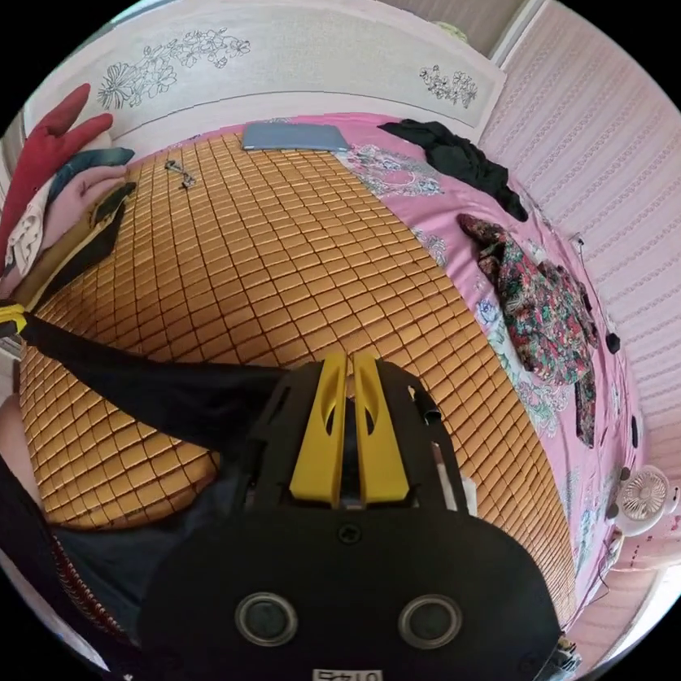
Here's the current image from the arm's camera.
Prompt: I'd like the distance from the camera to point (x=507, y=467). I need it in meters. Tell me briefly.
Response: Point (x=507, y=467) sits 0.244 m from the camera.

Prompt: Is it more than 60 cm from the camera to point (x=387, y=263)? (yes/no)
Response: No.

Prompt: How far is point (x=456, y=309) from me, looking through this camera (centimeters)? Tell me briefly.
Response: Point (x=456, y=309) appears at a camera distance of 32.2 cm.

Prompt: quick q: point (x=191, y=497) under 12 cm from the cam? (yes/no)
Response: No.

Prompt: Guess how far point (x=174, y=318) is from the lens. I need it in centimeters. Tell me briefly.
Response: Looking through the camera, point (x=174, y=318) is about 23.4 cm away.

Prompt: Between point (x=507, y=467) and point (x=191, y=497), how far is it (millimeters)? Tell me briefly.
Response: The segment joining point (x=191, y=497) and point (x=507, y=467) has a length of 404 mm.

